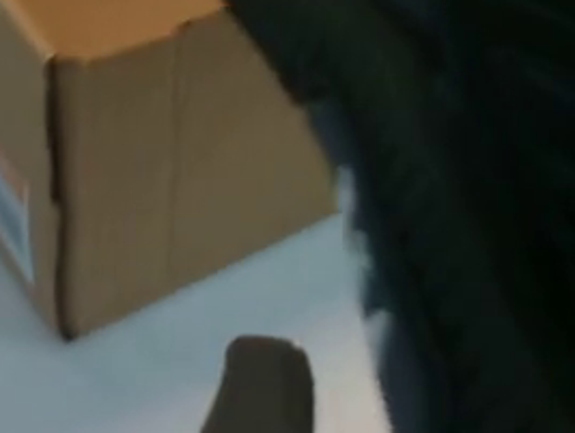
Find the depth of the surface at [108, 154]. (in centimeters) 35.8 centimeters
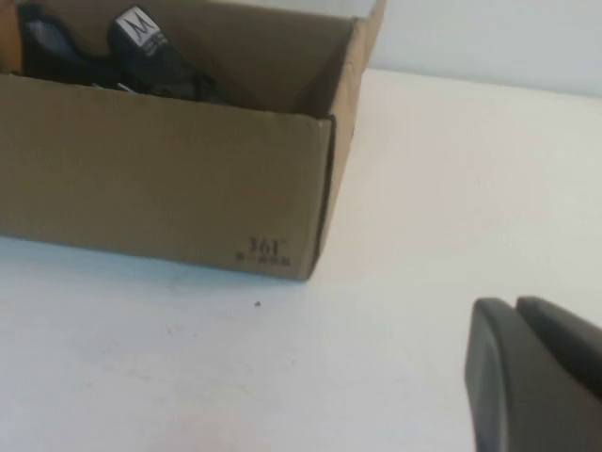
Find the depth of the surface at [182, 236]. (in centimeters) 37.3 centimeters
